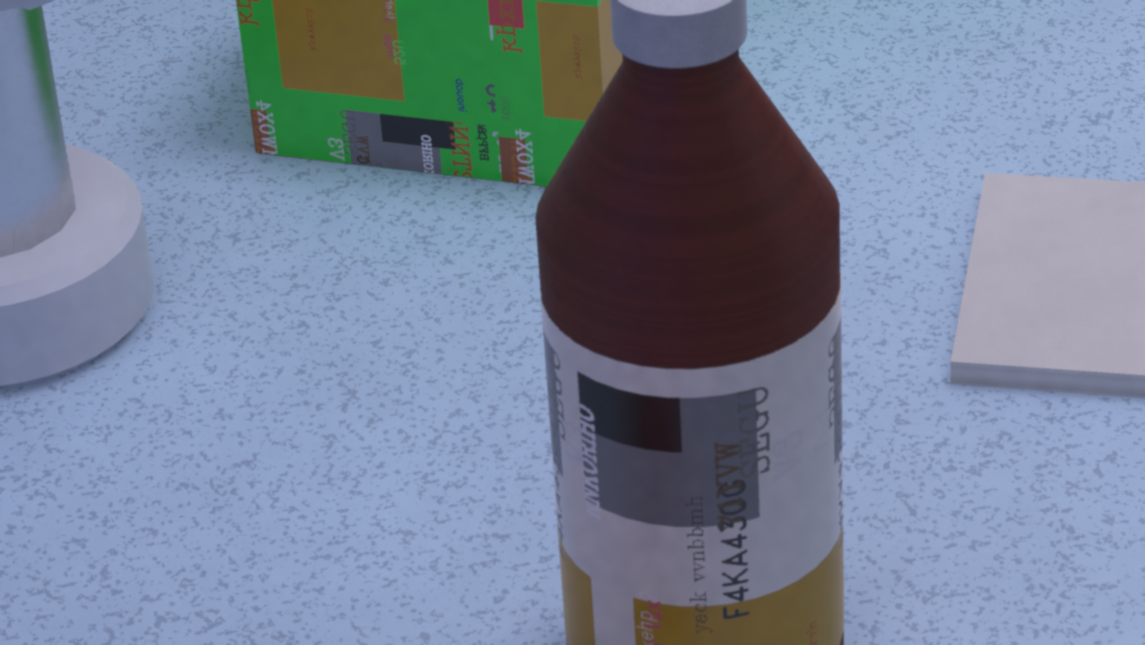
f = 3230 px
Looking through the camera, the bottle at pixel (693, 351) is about 72.1cm away.
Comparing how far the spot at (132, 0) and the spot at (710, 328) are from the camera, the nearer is the spot at (710, 328).
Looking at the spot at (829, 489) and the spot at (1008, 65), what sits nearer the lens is the spot at (829, 489).
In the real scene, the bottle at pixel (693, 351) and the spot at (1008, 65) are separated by 36.6cm, point to point.
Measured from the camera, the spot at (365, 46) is 99.9cm away.
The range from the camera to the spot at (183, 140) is 104.6cm.
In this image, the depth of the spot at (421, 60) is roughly 99.6cm.
